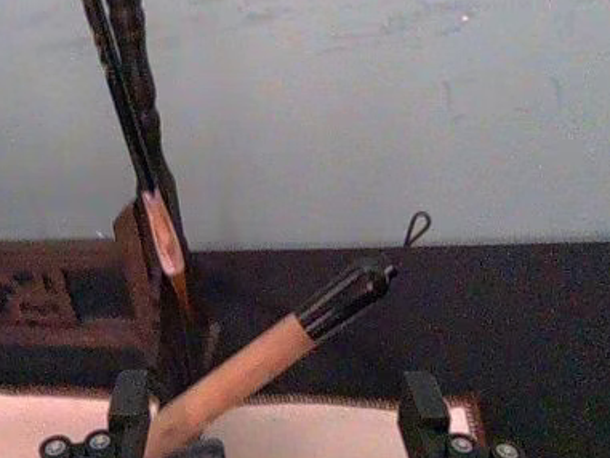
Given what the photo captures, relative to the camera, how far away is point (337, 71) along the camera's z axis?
0.39 meters

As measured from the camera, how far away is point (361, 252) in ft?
1.46

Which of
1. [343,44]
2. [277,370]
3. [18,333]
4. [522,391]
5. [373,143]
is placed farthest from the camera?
[373,143]

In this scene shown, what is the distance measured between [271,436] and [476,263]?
0.18 metres

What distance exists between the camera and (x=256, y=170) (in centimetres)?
43.4

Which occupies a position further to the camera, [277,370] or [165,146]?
[165,146]

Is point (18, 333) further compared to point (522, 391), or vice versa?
point (522, 391)

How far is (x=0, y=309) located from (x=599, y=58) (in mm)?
361

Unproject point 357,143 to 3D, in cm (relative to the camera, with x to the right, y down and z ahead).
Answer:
(3.4, -5.7, 41.9)

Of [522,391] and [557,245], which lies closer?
[522,391]

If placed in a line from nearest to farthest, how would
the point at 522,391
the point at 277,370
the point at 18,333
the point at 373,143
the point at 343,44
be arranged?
the point at 277,370, the point at 18,333, the point at 522,391, the point at 343,44, the point at 373,143

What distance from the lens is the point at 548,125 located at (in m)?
0.40

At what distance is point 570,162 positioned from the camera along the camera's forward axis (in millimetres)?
416

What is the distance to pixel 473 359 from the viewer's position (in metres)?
0.35

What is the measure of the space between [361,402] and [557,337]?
0.388 feet

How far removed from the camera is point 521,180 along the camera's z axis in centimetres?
42.5

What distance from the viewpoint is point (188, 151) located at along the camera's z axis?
43.0 centimetres

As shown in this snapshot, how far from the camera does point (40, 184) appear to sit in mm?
454

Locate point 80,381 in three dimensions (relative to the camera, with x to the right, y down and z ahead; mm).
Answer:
(-125, 85, 347)

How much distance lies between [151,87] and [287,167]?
199mm

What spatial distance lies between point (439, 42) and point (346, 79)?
5.9cm

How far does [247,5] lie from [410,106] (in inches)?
4.73

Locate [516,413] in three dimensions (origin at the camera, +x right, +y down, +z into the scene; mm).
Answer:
(101, 89, 319)
